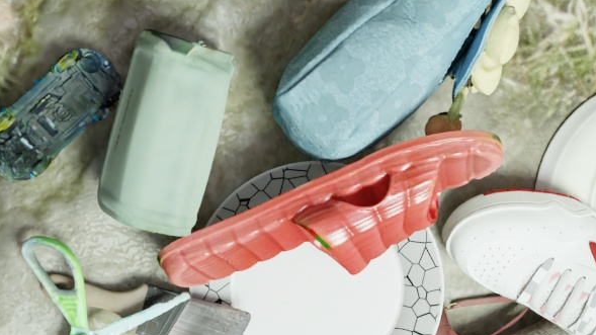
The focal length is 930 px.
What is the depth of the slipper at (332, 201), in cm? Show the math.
Edge pixels: (175, 284), (500, 140)
Physical span across the line of sight ~ 24.3 cm
Span in pixels = sqrt((500 - 175)**2 + (284 - 140)**2) = 355 px
Distance = focal length * physical span / span in pixels = 930 * 24.3 / 355 = 63.7 cm
